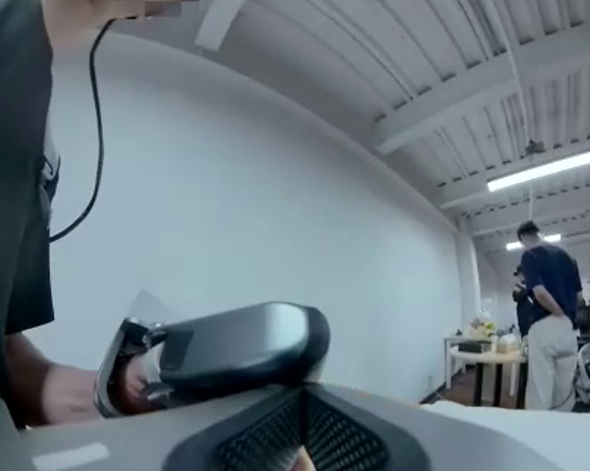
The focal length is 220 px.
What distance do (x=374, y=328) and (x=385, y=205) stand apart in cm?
124.8

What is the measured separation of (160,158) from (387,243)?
1.931 metres

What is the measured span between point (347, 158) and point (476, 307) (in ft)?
11.907

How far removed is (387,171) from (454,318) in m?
2.645

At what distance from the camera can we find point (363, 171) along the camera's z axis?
210.4 cm

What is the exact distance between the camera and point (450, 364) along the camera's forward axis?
2.376 m

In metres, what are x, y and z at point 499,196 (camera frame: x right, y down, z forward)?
(3.550, -0.838, 3.069)

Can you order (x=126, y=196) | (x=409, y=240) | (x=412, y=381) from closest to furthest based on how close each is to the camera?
(x=126, y=196) → (x=412, y=381) → (x=409, y=240)

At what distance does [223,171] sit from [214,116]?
15.23 inches

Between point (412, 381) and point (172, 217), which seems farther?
point (412, 381)

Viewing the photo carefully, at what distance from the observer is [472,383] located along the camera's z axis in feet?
7.170

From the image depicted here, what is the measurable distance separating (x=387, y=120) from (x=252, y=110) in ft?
4.332

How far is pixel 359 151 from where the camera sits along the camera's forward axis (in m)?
2.012

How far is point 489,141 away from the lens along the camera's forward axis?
2062 mm

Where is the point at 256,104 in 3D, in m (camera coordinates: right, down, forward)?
(-0.269, -0.938, 1.502)

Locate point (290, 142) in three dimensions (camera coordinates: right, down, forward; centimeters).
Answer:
(-3.4, -68.1, 160.1)

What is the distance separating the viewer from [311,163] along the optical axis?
5.500 feet

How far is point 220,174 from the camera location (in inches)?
47.35

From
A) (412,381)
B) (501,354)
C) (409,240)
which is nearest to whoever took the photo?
(501,354)

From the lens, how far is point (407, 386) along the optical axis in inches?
70.03

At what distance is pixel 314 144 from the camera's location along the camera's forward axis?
69.12 inches

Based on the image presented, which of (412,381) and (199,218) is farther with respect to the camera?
(412,381)

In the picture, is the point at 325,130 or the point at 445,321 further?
the point at 445,321
